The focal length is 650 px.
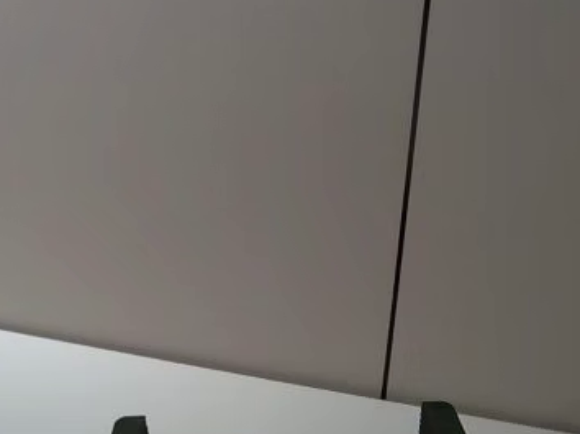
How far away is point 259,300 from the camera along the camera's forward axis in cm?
57.8

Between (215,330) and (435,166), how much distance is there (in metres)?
0.25

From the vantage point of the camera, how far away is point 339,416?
54.0cm

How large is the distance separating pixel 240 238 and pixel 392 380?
0.608ft

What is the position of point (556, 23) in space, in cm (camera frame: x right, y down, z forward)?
(18.0, -13.0, 45.2)

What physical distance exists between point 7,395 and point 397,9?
0.45 meters

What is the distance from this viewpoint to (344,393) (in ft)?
1.88

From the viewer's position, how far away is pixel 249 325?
0.59 meters

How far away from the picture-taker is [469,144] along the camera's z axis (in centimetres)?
49.2

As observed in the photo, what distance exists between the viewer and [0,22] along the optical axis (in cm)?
55.8

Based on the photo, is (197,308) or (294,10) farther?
(197,308)

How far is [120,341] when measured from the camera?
0.63 m

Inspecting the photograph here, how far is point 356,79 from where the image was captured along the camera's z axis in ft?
1.63

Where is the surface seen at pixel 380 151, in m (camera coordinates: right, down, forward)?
(0.070, -0.050, 0.510)

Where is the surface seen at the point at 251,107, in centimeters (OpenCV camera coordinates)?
(-3.1, -8.7, 52.6)

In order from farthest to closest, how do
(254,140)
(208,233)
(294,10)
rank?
(208,233) → (254,140) → (294,10)

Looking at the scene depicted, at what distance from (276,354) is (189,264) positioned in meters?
0.12

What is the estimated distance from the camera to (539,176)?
1.591ft

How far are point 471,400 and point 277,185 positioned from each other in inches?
9.84

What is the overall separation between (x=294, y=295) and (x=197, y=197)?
0.12 m

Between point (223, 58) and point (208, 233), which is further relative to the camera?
point (208, 233)

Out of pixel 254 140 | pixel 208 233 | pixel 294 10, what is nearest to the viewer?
pixel 294 10
